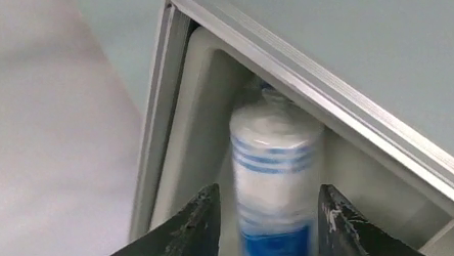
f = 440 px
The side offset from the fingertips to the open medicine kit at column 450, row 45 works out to 57 mm to the right.
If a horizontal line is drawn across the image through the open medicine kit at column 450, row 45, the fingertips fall below it.
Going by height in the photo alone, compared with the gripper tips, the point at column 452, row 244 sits lower.
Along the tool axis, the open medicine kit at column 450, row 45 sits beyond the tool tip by 29 mm.
